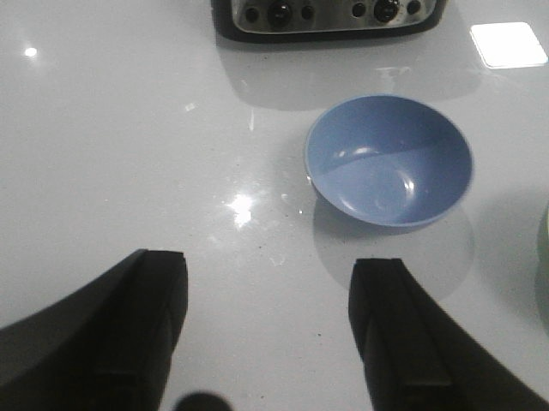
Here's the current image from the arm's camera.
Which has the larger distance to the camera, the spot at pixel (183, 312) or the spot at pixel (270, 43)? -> The spot at pixel (270, 43)
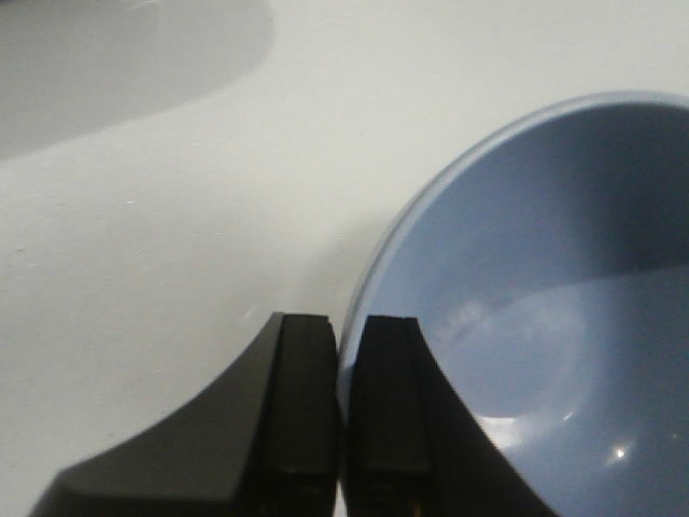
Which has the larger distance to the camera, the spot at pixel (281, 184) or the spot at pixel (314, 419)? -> The spot at pixel (281, 184)
